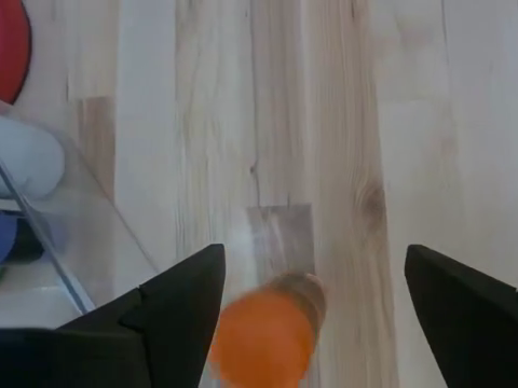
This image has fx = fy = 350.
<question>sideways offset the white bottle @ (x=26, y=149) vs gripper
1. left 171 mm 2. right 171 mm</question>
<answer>1. left 171 mm</answer>
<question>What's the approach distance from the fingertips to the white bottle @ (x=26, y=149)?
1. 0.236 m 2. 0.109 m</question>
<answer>2. 0.109 m</answer>
